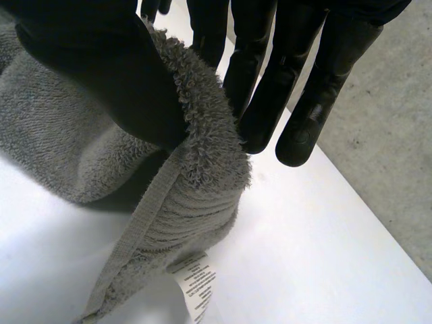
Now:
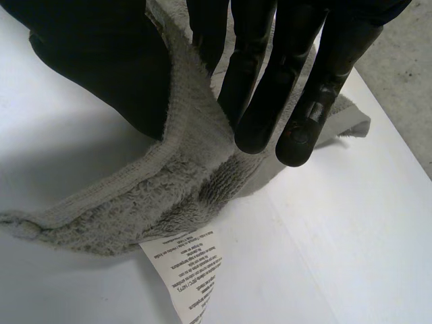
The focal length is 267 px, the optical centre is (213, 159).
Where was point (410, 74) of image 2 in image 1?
[357, 142]
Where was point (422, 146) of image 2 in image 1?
[379, 205]
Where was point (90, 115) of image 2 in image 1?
[31, 242]
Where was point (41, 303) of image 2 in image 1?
out of view
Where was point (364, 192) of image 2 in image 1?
[314, 267]
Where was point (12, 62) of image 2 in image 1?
out of view
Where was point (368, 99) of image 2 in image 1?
[324, 166]
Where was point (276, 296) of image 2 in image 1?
out of view
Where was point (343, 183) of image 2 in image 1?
[291, 262]
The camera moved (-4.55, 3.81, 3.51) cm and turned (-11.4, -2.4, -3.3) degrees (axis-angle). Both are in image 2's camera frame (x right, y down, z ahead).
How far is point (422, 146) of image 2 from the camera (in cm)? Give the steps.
In image 1: (379, 205)
Lens distortion: small
With the camera's turn undone = (379, 205) rotated by (11.4, 2.4, 3.3) degrees = (390, 162)
Parallax in x = 390 - 422 = -32 px
Pixels from centre = 390 - 213 = 177 px
Depth = (focal length × move right - pixels from centre × move ahead) / parallax = (267 × (-4.55) - 177 × 3.51) / (-32) = (-1214.85 - 621.27) / (-32) = -1836.12 / (-32) = 57.4 cm
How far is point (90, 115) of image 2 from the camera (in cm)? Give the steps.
In image 1: (31, 242)
Lens distortion: small
With the camera's turn undone = (31, 242) rotated by (11.4, 2.4, 3.3) degrees = (50, 176)
Parallax in y = 176 - 115 = 61 px
Pixels from centre = 176 - 159 = 17 px
Depth = (focal length × move down - pixels from centre × move ahead) / parallax = (267 × 3.81 - 17 × 3.51) / 61 = (1017.27 - 59.67) / 61 = 957.6 / 61 = 15.7 cm
